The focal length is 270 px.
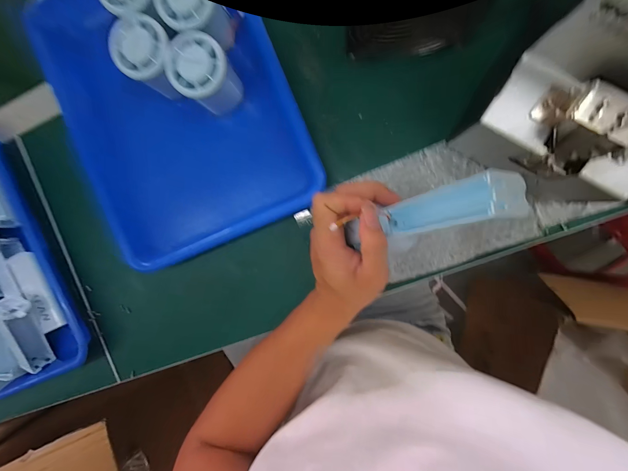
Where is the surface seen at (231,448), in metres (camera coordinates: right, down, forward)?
(-0.083, 0.212, 0.268)

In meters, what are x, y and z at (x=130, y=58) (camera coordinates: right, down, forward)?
(-0.175, -0.169, 0.258)

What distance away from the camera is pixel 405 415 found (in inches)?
9.44

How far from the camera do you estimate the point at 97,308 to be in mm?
350

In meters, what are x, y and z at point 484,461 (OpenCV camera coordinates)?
(0.117, 0.155, 0.184)

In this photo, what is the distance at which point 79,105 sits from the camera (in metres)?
0.309

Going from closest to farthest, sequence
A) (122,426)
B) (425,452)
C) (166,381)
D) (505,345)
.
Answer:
(425,452) → (122,426) → (166,381) → (505,345)

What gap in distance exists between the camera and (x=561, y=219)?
27.4 cm

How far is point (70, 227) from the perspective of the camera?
35.7 centimetres

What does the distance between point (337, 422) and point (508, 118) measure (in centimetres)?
30.2

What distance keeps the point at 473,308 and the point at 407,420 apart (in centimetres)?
83.6

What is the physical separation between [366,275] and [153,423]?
0.666 meters

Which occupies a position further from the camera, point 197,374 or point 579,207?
point 197,374

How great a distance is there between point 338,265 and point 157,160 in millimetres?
269

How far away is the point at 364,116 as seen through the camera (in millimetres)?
291

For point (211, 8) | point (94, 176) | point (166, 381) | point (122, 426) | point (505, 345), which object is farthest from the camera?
point (505, 345)

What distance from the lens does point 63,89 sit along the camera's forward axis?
0.303 meters

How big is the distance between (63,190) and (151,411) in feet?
1.650

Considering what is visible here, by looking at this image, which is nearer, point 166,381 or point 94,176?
point 94,176

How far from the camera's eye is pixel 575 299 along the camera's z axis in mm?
574

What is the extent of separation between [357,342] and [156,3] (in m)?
0.408

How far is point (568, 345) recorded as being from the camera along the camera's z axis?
0.794m
